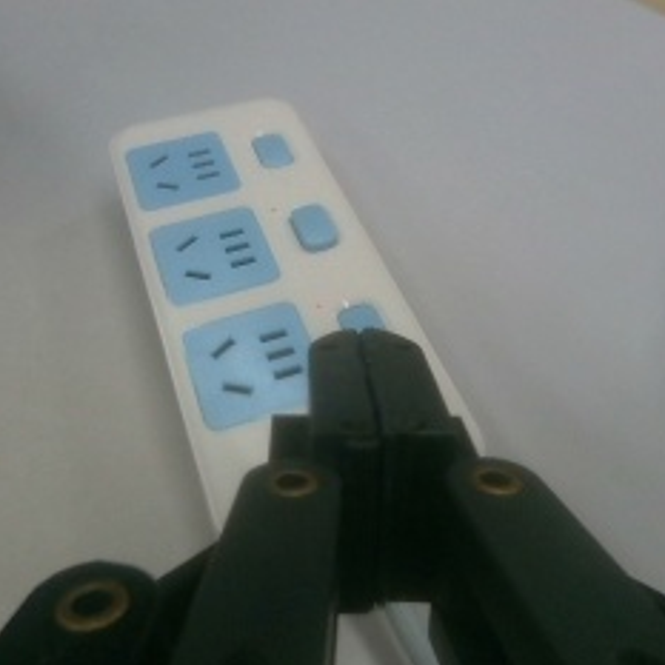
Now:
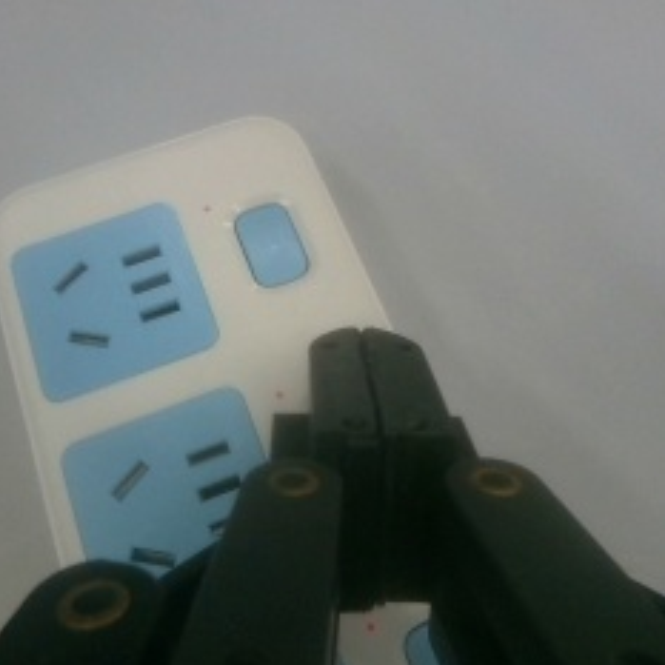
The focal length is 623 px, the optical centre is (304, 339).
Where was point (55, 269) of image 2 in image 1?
[149, 157]
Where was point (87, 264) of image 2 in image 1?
[167, 155]
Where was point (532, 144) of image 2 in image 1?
[437, 138]
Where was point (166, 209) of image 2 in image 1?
[213, 134]
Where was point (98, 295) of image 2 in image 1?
[173, 168]
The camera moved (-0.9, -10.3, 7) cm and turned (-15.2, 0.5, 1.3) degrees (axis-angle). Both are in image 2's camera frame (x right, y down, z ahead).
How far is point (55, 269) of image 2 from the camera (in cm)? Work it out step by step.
Match in image 1: (149, 157)
Lens distortion: small
Corrected for the turn = (149, 157) rotated by (15.2, -0.5, -1.3) degrees = (117, -39)
Parallax in y = -39 − 269 = -308 px
Pixels from centre = -39 − 339 = -378 px
Depth = (focal length × move down − pixels from centre × move ahead) ÷ parallax = (623 × (-10.3) − (-378) × 7) ÷ (-308) = (-6416.9 − (-2646)) ÷ (-308) = -3770.9 ÷ (-308) = 12.2 cm
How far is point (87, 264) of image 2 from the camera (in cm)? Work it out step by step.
Match in image 1: (167, 155)
Lens distortion: small
Corrected for the turn = (167, 155) rotated by (15.2, -0.5, -1.3) degrees = (137, -42)
Parallax in y = -42 − 264 = -306 px
Pixels from centre = -42 − 339 = -381 px
Depth = (focal length × move down − pixels from centre × move ahead) ÷ parallax = (623 × (-10.3) − (-381) × 7) ÷ (-306) = (-6416.9 − (-2667)) ÷ (-306) = -3749.9 ÷ (-306) = 12.3 cm
